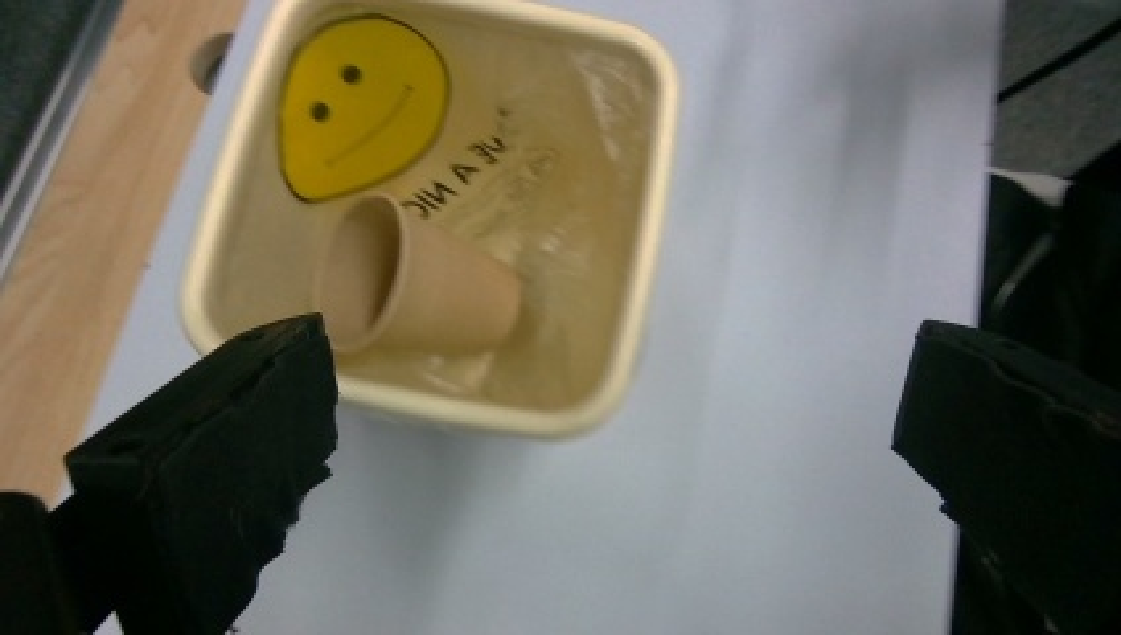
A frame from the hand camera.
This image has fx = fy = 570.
Prompt: What's the overall length of the paper cup (m)? A rough figure will do.
Response: approximately 0.09 m

Prompt: how wide the paper cup is (m)? A rough figure will do.
Response: approximately 0.06 m

Prompt: How far is the paper cup from me, looking through this camera (m)? A rough figure will do.
Response: approximately 0.24 m

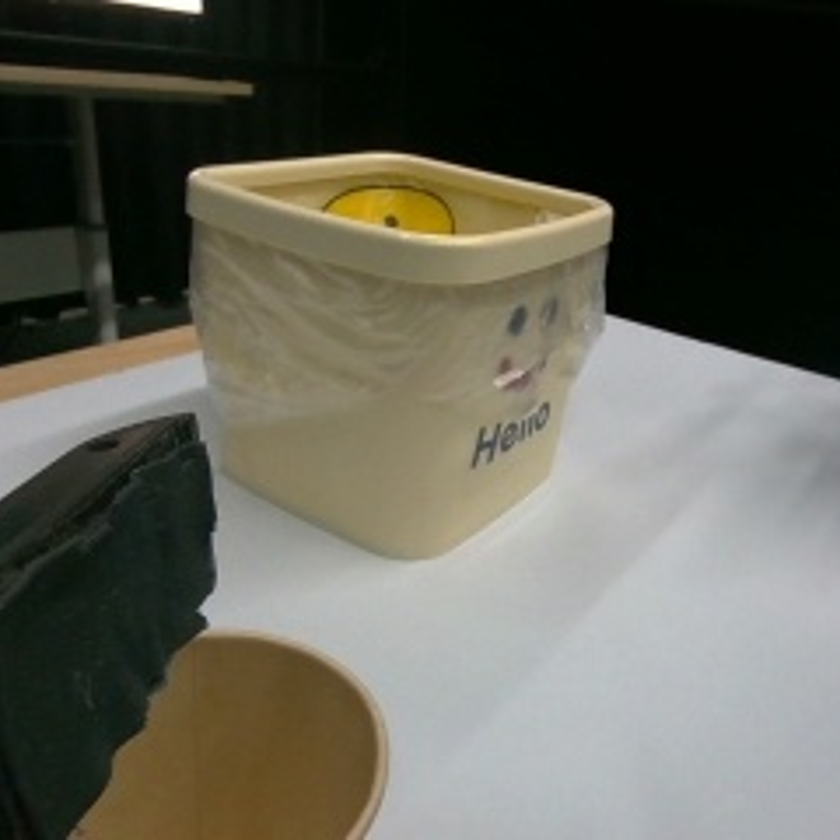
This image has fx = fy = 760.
Prompt: how wide the bin at column 397, row 288 is (m)? A rough figure will do.
Response: approximately 0.19 m

Prompt: How far is the bin at column 397, row 288 from me, looking through this camera (m)? A rough figure will do.
Response: approximately 0.28 m

